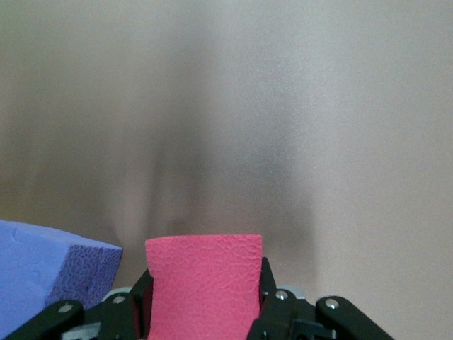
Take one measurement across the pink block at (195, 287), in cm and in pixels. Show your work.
Actual span ≈ 5.1 cm
Edge pixels: (153, 287), (258, 287)
Apparent span = 258 - 153 = 105 px
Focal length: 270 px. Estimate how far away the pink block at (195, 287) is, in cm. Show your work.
Distance from the camera = focal length · actual span / apparent span = 270 · 5.1 / 105 = 13.1 cm
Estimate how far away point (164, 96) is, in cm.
23.1
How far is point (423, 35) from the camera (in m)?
0.227
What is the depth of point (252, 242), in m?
0.135
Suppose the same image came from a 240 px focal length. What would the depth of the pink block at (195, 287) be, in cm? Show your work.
Distance from the camera = focal length · actual span / apparent span = 240 · 5.1 / 105 = 11.7 cm
